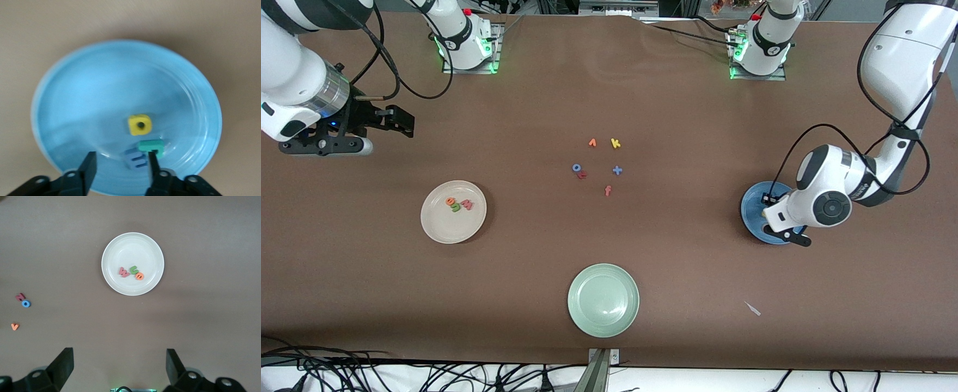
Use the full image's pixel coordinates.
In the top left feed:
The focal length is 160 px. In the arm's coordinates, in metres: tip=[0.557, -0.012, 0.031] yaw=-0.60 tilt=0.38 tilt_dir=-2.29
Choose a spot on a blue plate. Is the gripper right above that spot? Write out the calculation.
Blue plate: at (81, 93)
Where the gripper would land: (124, 139)
Offset right in the picture ~ -0.043 m
Offset up in the picture ~ 0.060 m
Picture right, in the arm's axes = (cos(yaw), sin(yaw)) = (cos(-0.60), sin(-0.60)) = (0.825, -0.565)
Picture up, in the arm's axes = (-sin(yaw), cos(yaw)) = (0.565, 0.825)
Move = offset right * picture right + offset up * picture up = -0.043 * (0.825, -0.565) + 0.060 * (0.565, 0.825) = (-0.002, 0.074) m
New position = tip + move = (0.557, -0.012) + (-0.002, 0.074) = (0.555, 0.062) m
Length of the move = sqrt((-0.002)**2 + 0.074**2) = 0.074 m
Lined up (within 0.02 m)? 0.074 >= 0.02, so no
